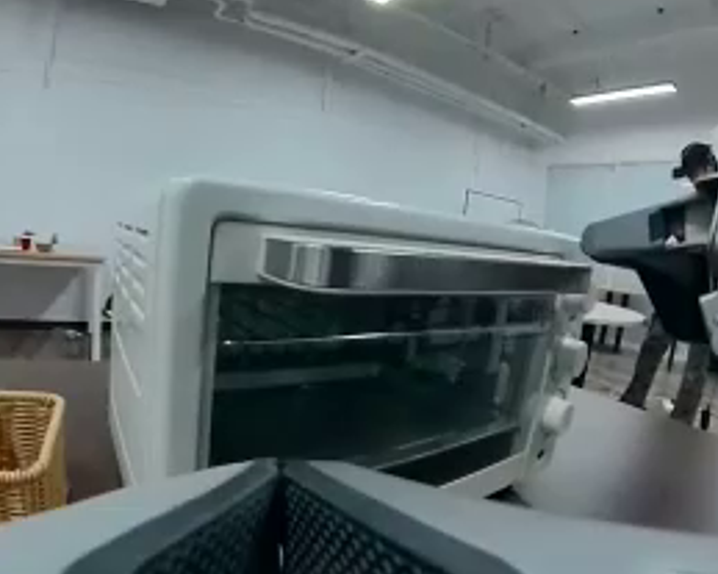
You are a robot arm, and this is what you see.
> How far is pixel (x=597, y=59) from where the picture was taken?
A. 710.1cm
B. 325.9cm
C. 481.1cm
C
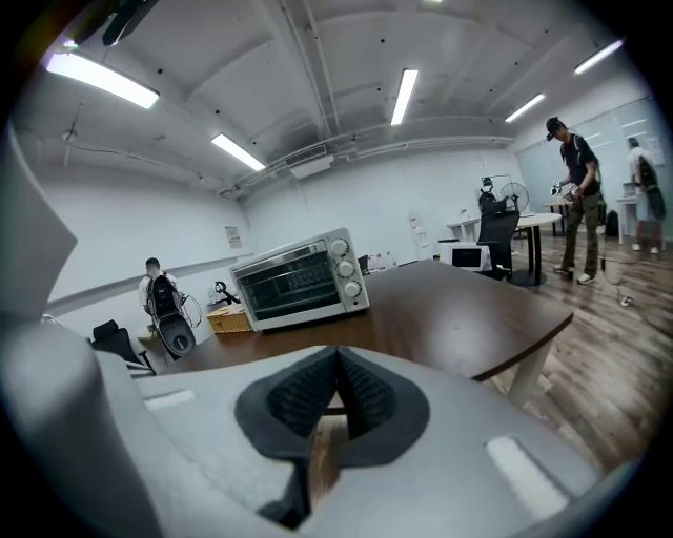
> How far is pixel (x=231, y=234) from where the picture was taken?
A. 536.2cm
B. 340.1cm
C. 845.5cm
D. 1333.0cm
B
